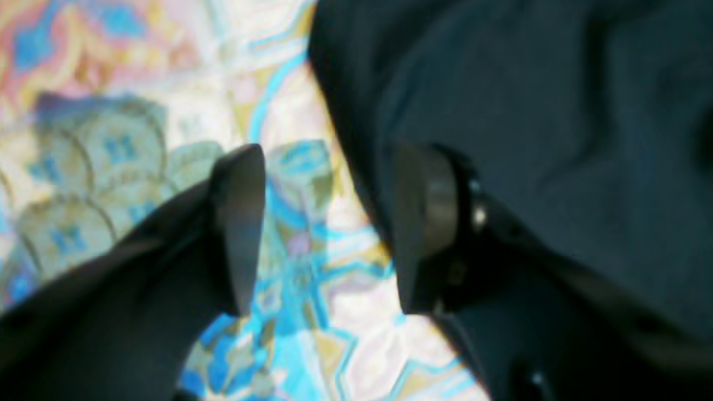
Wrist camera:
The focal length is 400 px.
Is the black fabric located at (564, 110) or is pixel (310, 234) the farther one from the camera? the black fabric located at (564, 110)
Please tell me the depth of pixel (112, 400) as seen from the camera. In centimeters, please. 6.3 centimeters
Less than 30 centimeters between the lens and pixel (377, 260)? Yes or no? yes
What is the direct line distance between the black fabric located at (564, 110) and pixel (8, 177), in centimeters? 24.5 centimeters
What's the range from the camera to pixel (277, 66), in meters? 0.166 meters
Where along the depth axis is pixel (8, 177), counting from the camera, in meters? 0.145 meters
